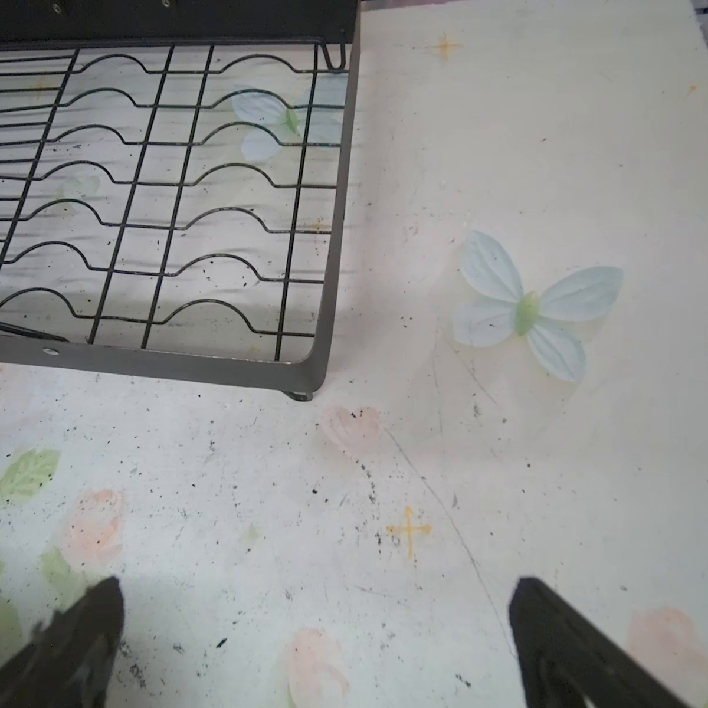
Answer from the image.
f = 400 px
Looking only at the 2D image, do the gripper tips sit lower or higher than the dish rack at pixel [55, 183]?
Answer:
lower
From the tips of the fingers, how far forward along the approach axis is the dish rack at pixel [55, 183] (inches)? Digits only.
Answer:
11.0
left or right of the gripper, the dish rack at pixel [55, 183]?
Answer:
left
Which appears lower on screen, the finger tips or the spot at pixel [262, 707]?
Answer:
the spot at pixel [262, 707]
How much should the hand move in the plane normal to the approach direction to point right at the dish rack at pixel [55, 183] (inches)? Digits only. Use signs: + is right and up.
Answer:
(-7.9, 2.9)
